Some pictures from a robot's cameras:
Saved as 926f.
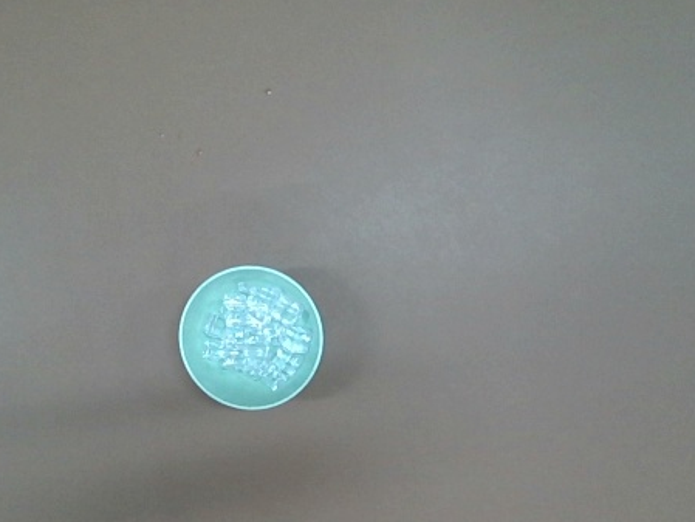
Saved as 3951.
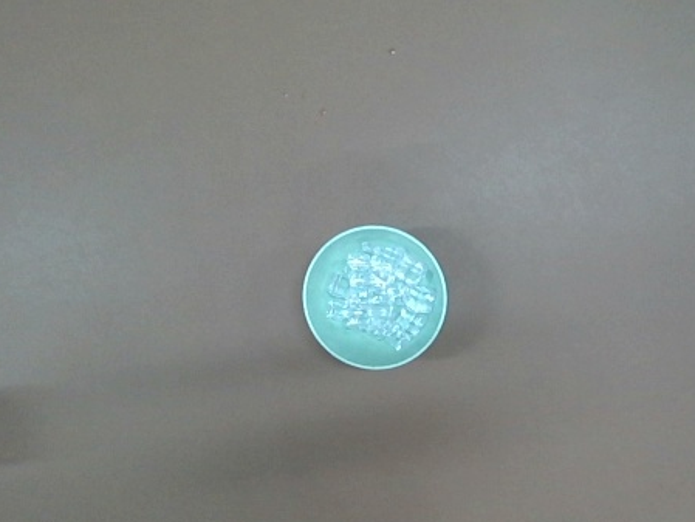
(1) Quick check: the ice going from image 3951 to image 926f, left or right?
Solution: left
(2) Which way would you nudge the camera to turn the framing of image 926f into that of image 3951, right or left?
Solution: left
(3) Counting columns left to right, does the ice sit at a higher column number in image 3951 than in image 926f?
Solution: yes
